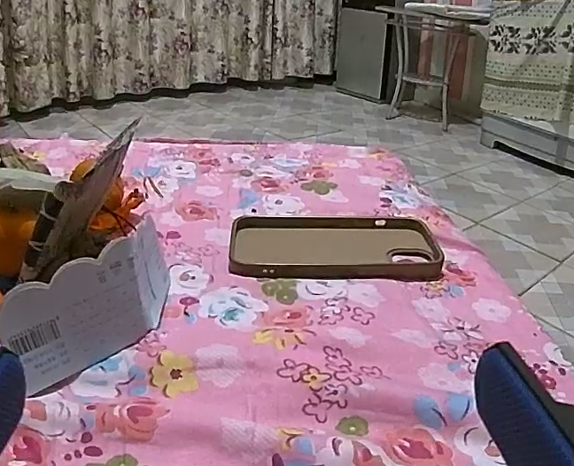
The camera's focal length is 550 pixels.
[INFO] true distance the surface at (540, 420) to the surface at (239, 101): 277.7 centimetres
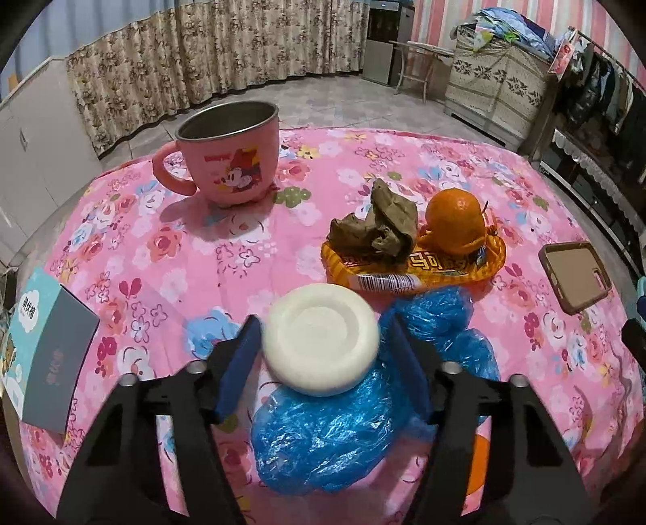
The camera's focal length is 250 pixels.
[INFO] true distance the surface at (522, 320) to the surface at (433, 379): 13.1 centimetres
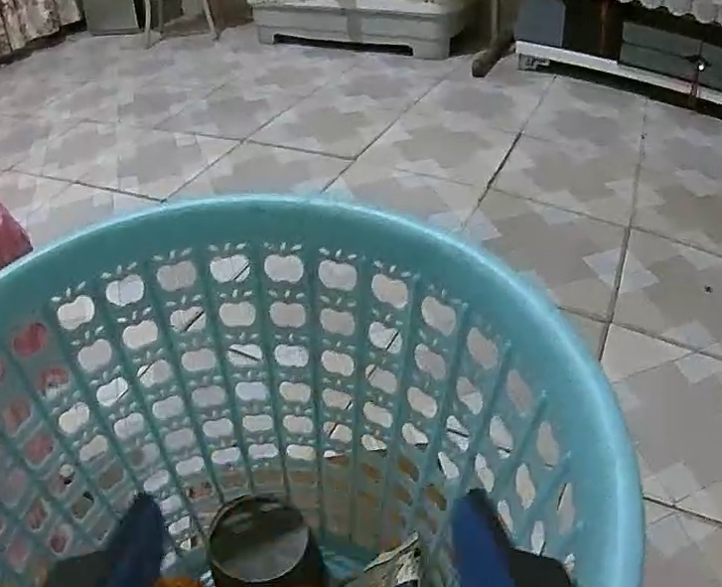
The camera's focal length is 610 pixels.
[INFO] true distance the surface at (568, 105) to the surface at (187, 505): 157.1 centimetres
